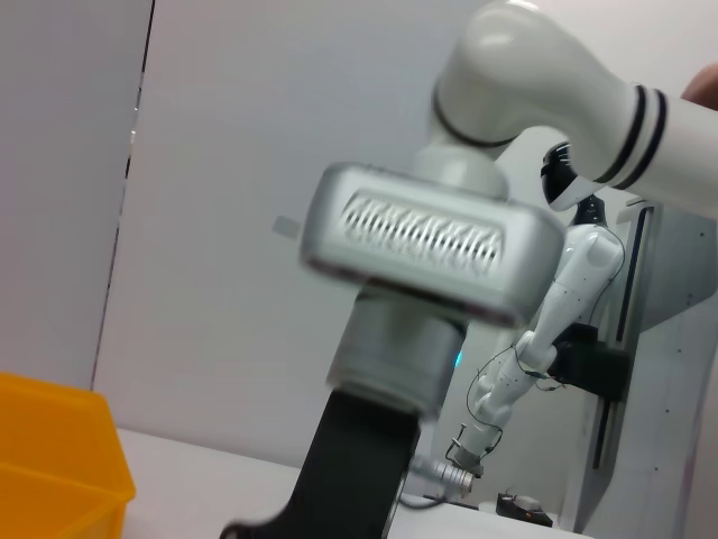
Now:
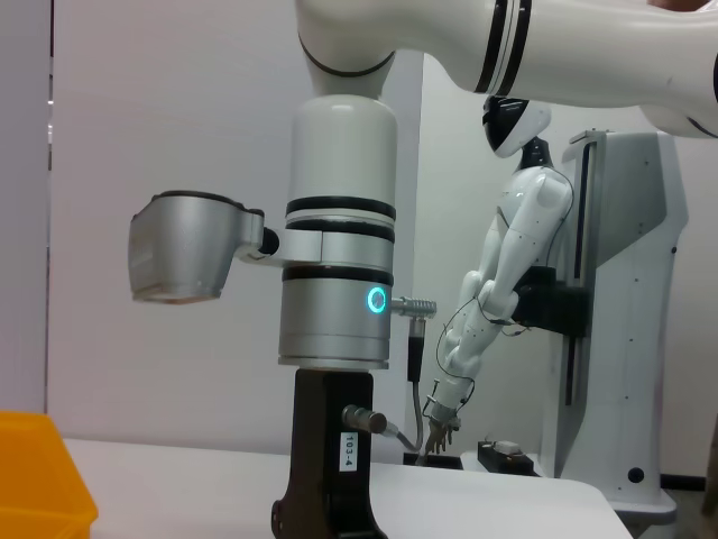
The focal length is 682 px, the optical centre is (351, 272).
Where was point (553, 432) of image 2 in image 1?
[576, 495]
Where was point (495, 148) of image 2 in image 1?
[550, 201]
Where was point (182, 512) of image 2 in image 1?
[206, 509]
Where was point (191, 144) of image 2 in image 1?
[260, 163]
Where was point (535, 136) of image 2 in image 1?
[592, 194]
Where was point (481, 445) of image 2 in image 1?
[501, 497]
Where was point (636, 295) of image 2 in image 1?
[678, 366]
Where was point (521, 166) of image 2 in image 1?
[574, 222]
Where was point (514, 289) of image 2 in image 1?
[553, 343]
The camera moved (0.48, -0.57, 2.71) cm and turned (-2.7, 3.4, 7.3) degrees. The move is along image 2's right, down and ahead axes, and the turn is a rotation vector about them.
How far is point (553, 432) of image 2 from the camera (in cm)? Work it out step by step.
Same point in image 1: (576, 495)
Lens distortion: small
Without the rotation = (576, 495) rotated by (2.7, -3.4, -7.3) degrees = (553, 430)
Parallax in y = 430 - 432 = -2 px, too small to triangulate
Depth by eye ~ 203.0 cm
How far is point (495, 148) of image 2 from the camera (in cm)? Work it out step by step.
Same point in image 1: (550, 201)
Lens distortion: small
Without the rotation = (550, 201) rotated by (2.7, -3.4, -7.3) degrees = (496, 148)
Parallax in x = 496 - 495 = 1 px, too small to triangulate
Depth by eye ~ 200.9 cm
